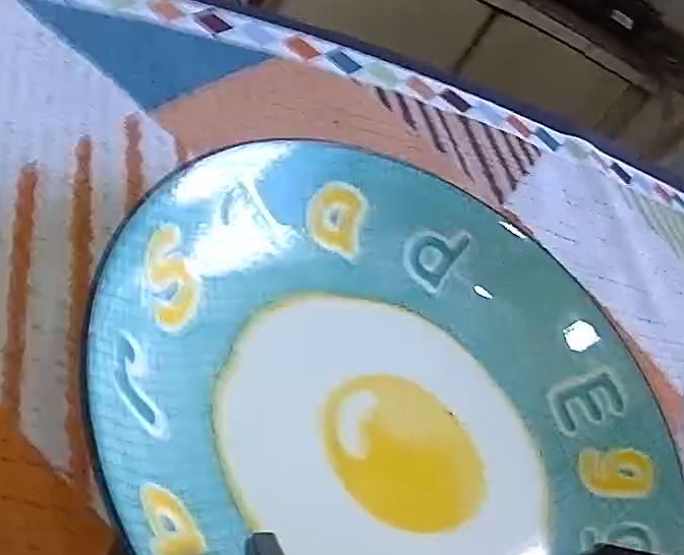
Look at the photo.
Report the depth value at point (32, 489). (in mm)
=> 161 millimetres.
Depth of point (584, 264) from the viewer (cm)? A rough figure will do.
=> 36 centimetres.
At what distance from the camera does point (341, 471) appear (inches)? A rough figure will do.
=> 8 inches.
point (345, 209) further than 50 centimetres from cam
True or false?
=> False.
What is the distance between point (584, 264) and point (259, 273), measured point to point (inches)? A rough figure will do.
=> 8 inches.
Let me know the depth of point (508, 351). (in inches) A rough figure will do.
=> 10 inches.
